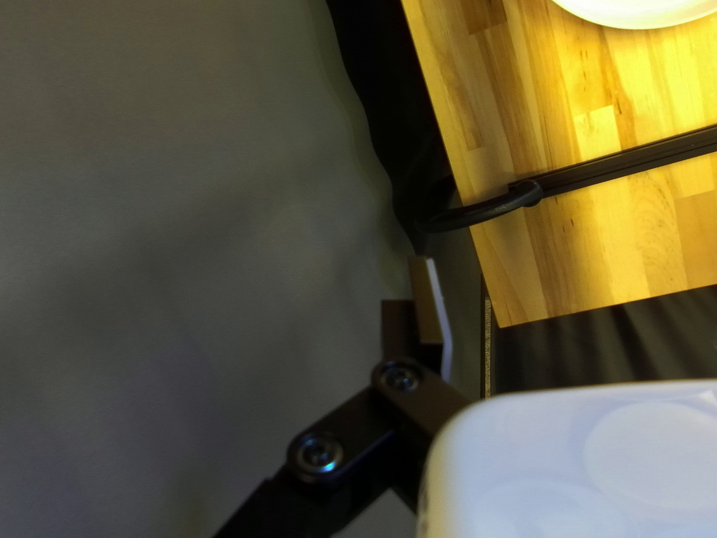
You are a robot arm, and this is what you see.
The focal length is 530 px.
Pixel [217, 29] is how far from pixel [675, 136]? Report lengths in centimetres. Round it. Digits only. -> 40
Pixel [319, 24] is how far from pixel [379, 381]? Report lengths in centimetres. Round it. Digits only. -> 51
Pixel [548, 381] is how far from pixel [94, 321]? Report lengths in centimetres. Round it. Digits only. -> 48
Pixel [319, 24] and pixel [217, 29]: which of them is farther from the lens? -> pixel [319, 24]
